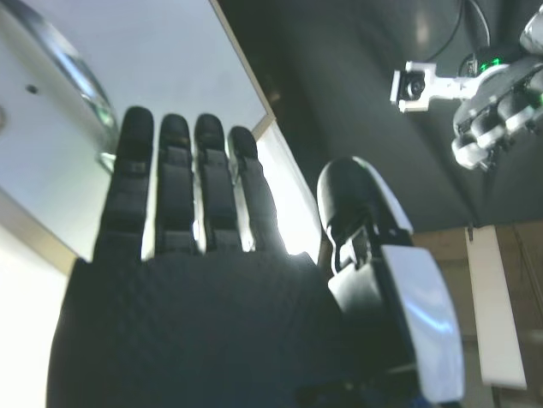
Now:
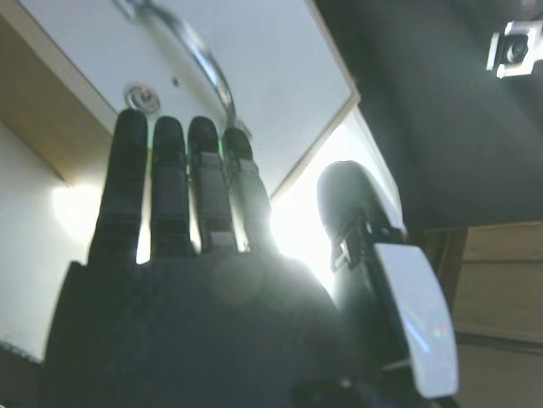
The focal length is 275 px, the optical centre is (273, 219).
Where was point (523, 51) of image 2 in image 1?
[421, 86]
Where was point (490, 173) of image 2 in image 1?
[395, 191]
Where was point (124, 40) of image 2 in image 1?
out of view
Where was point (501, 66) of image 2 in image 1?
[402, 101]
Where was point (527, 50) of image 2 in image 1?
[424, 85]
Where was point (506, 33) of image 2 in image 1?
[406, 71]
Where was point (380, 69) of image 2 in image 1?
[299, 89]
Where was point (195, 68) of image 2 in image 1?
[61, 74]
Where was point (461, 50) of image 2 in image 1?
[369, 79]
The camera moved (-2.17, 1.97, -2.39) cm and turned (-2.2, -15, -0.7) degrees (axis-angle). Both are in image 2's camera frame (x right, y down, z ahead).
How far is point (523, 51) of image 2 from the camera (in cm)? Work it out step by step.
Same point in image 1: (421, 86)
Lens distortion: too large to triangulate
Depth by eye ≈ 29.7 cm
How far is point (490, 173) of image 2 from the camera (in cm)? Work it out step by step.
Same point in image 1: (395, 191)
Lens distortion: too large to triangulate
Depth by eye ≈ 85.3 cm
